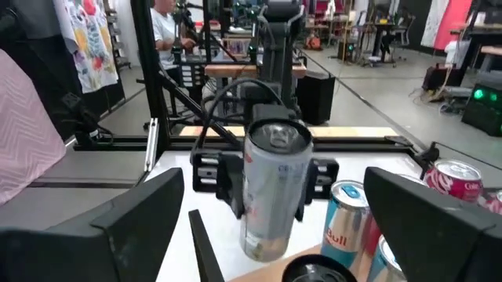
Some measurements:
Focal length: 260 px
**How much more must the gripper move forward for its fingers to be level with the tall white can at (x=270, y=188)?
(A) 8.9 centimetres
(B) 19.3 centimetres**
(A)

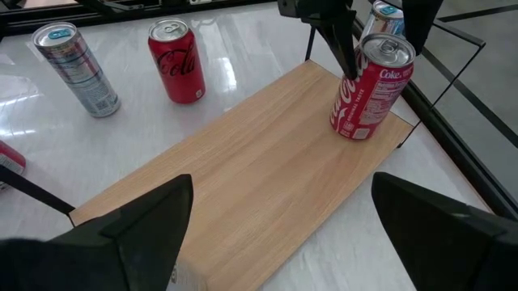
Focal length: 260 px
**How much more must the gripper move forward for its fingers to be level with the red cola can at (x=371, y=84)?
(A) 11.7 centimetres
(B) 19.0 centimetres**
(B)

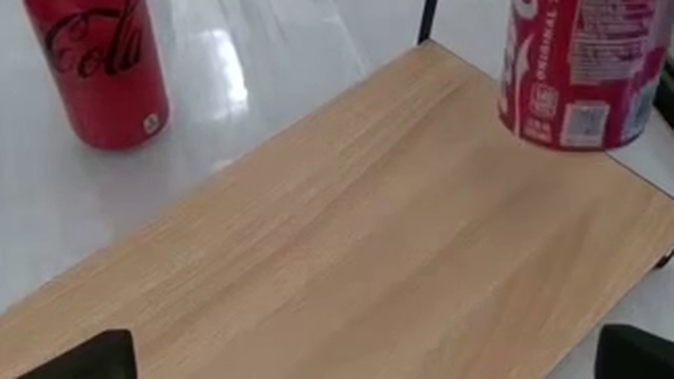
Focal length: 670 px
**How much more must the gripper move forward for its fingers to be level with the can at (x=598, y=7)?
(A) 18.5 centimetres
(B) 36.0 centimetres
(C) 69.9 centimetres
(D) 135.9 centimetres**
(A)

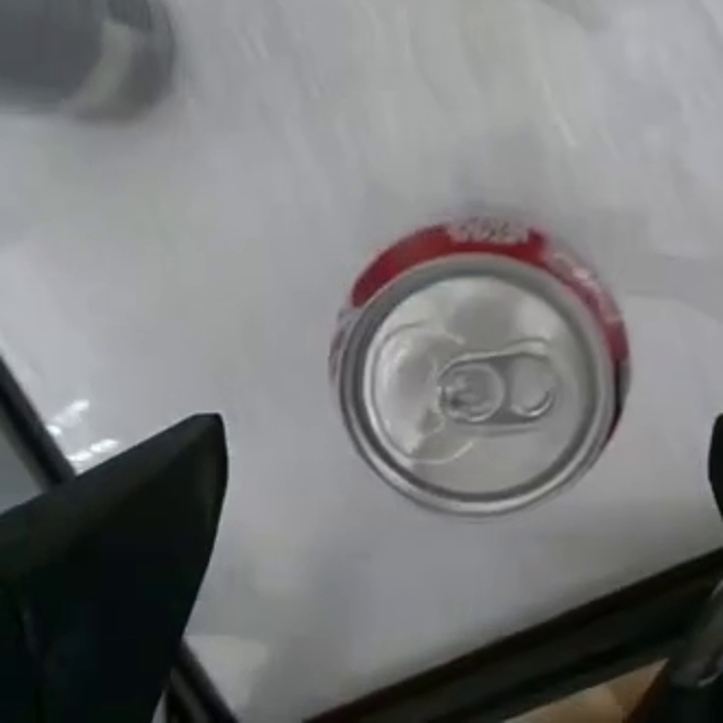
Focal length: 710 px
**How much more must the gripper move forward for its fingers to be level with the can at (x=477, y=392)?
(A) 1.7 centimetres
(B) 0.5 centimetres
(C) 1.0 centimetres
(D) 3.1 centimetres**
(D)

